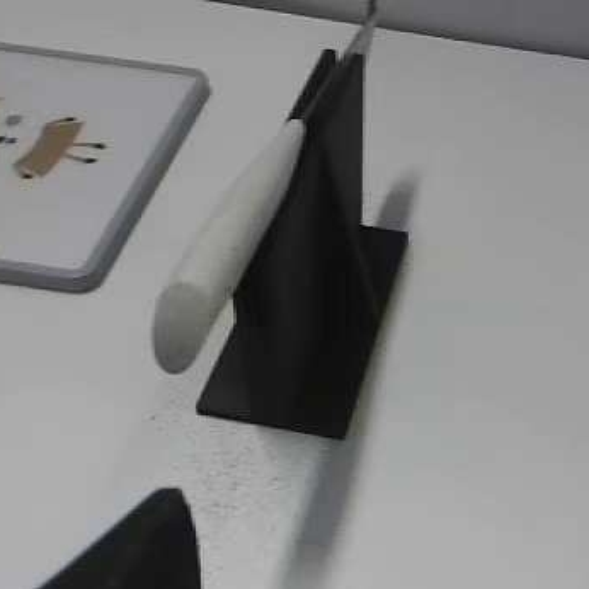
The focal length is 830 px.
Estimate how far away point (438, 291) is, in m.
0.485
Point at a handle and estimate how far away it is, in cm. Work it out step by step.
Pixel: (211, 271)
Edges: (202, 227), (252, 256)
Size in pixels = √((252 - 202)² + (256 - 227)²) = 58 px
Real size ≈ 2.0 cm
Distance from the camera = focal length × real size / size in pixels = 830 × 2.0 / 58 = 28.6 cm
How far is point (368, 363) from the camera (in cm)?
44.7
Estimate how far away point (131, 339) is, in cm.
45.4
